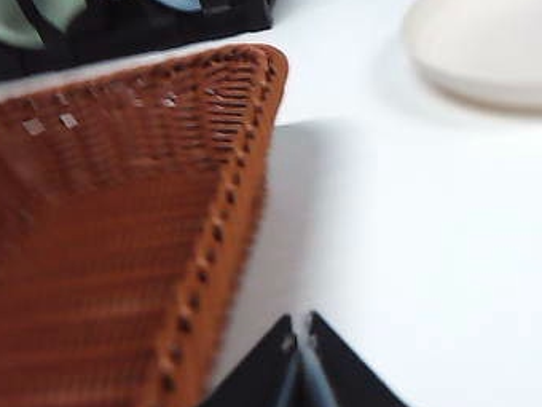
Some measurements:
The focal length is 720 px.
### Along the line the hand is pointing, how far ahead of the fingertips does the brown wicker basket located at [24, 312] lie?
approximately 7.5 in

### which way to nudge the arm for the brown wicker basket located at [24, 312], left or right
left

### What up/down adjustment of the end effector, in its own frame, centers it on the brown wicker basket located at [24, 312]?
4.0 in down

